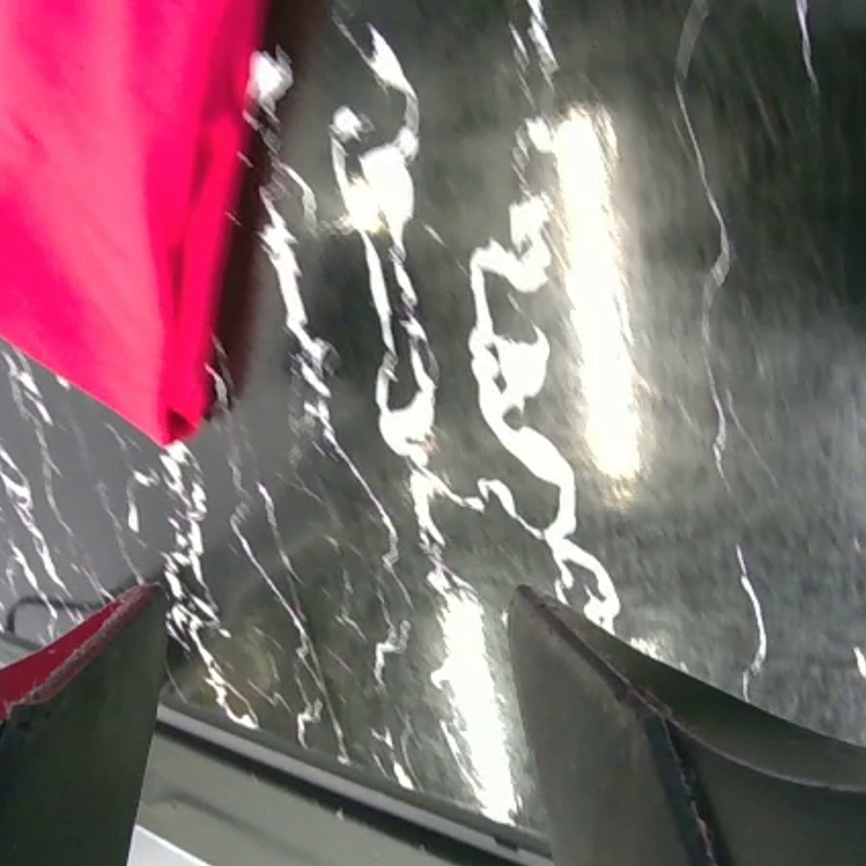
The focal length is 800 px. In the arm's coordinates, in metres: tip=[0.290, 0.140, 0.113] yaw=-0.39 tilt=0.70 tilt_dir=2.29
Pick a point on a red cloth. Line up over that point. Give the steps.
Red cloth: at (35, 154)
Going straight down, the gripper lands at: (568, 401)
Offset right in the image ≈ -0.173 m
Offset up in the image ≈ 0.052 m
Image right, in the arm's axes = (cos(yaw), sin(yaw)) = (cos(-0.39), sin(-0.39)) = (0.925, -0.380)
Image up, in the arm's axes = (-sin(yaw), cos(yaw)) = (0.380, 0.925)
Move = offset right · image right + offset up · image up = -0.173 · (0.925, -0.380) + 0.052 · (0.380, 0.925) = (-0.140, 0.114) m
New position = tip + move = (0.290, 0.140) + (-0.140, 0.114) = (0.150, 0.254) m
Distance to move = √((-0.140)² + 0.114²) = 0.181 m
Lined up already (within 0.02 m)? 0.181 ≥ 0.02, so no
